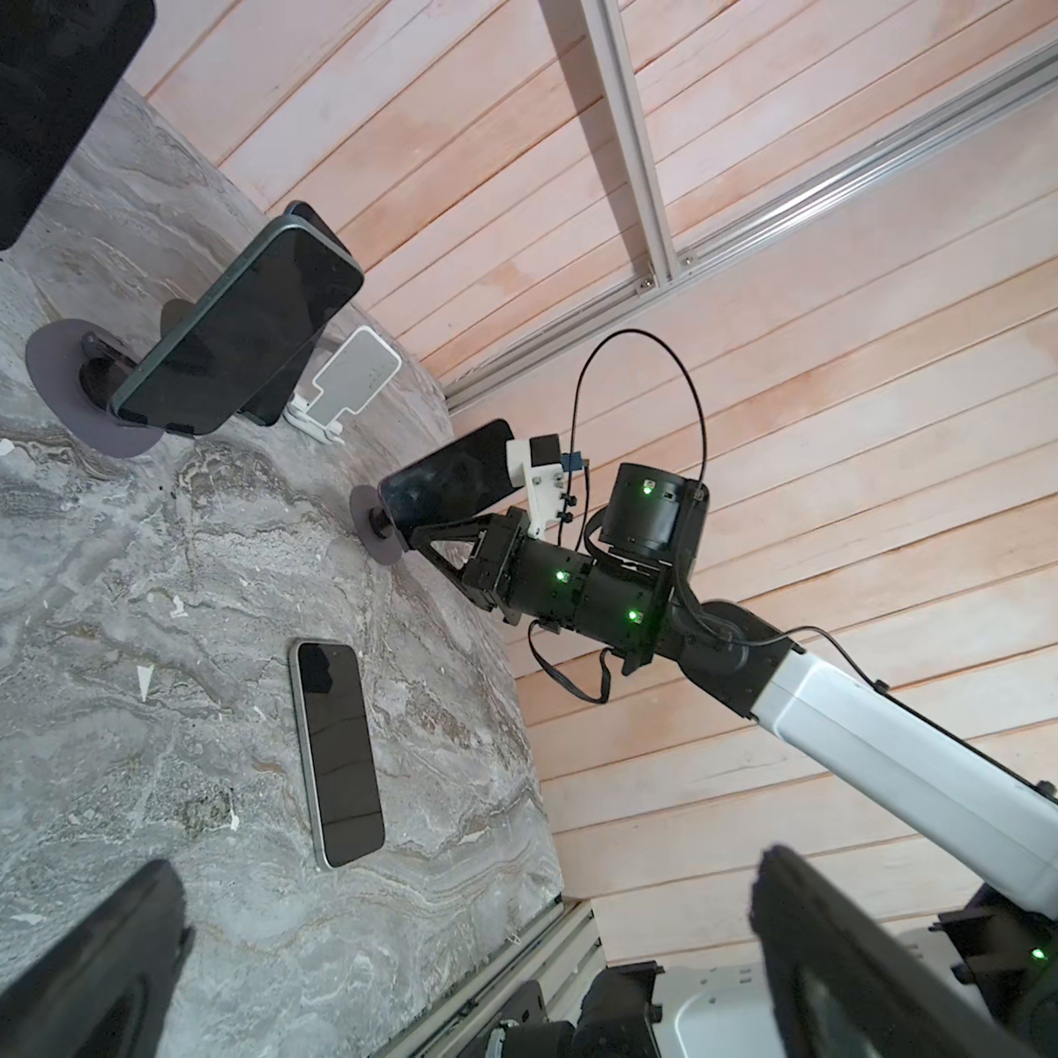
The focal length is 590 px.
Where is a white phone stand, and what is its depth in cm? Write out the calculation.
Pixel: (363, 365)
Edge pixels: (305, 433), (381, 337)
Size in pixels = sqrt((381 - 305)**2 + (433 - 337)**2) = 122 px
Physical size ~ 11.0 cm
Depth = focal length * physical size / size in pixels = 590 * 11.0 / 122 = 53.2 cm
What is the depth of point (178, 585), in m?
0.369
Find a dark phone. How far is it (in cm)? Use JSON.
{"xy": [286, 284], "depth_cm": 30.9}
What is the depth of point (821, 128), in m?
0.743
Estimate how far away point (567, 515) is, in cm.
49.1
